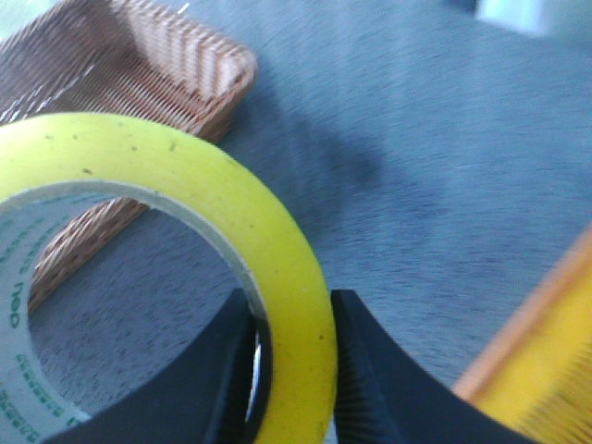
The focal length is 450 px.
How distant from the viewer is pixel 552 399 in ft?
0.919

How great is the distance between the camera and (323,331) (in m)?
0.092

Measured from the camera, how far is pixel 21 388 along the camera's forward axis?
0.126m

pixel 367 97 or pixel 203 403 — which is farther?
pixel 367 97

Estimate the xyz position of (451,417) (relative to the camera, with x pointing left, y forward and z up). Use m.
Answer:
(-0.022, 0.063, -0.028)

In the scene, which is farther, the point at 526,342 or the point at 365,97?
the point at 365,97

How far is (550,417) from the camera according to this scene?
0.276 meters

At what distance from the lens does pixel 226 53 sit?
401 mm

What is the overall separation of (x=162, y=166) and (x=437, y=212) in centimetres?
31.6

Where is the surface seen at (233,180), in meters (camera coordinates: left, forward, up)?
(0.012, 0.089, 0.006)

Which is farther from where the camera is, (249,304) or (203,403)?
(249,304)

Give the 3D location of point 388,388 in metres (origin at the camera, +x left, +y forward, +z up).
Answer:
(-0.015, 0.071, -0.027)

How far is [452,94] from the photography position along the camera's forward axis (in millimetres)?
423

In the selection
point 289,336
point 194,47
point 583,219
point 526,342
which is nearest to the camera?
point 289,336

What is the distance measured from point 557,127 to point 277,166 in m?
0.242

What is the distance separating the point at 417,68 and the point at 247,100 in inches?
6.66

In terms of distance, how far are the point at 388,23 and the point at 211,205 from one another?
45.7 cm

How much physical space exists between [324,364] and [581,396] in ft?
0.870

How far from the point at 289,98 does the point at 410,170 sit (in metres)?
0.142

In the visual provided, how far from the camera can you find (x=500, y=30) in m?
0.454

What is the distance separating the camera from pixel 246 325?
0.092 m

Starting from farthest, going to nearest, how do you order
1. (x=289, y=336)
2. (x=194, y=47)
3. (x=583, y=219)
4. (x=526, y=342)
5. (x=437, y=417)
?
(x=194, y=47), (x=583, y=219), (x=526, y=342), (x=289, y=336), (x=437, y=417)

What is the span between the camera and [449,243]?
35.3cm
